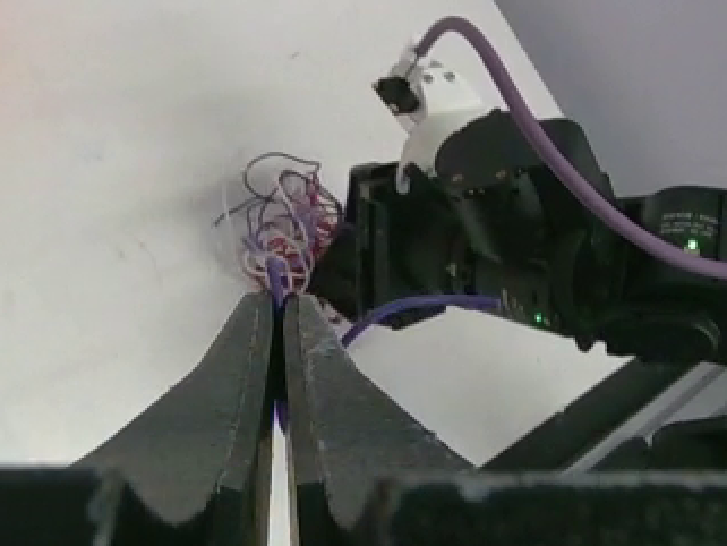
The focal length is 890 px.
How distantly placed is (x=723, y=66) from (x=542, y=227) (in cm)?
49.3

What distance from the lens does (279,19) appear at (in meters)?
0.714

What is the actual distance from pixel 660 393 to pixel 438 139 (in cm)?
41.2

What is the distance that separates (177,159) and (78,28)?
118 millimetres

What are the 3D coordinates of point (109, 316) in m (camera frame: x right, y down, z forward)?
(-0.155, 0.026, 0.535)

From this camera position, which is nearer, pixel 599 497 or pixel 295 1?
pixel 599 497

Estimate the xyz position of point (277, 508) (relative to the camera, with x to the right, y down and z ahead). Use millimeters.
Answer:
(-8, 22, 86)

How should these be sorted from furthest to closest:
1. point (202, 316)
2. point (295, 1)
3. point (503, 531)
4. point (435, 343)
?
point (295, 1) → point (435, 343) → point (202, 316) → point (503, 531)

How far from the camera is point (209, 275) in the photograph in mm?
586

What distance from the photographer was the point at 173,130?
24.13 inches

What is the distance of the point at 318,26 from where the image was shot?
0.738 m

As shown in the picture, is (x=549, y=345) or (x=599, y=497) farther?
(x=549, y=345)

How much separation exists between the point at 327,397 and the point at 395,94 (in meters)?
0.433

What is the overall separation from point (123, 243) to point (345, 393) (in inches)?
19.02

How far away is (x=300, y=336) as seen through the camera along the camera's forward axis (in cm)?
12.5

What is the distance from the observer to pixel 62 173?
55.2 cm

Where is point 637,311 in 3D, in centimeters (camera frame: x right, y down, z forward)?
(12.5, 1.7, 42.2)

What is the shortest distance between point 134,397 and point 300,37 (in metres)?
0.341

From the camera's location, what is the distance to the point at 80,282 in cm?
53.3

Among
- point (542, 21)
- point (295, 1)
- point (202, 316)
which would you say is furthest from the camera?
point (542, 21)

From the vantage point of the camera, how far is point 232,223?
2.006 ft

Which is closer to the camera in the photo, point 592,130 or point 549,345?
point 549,345

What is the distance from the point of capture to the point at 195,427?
8.9cm
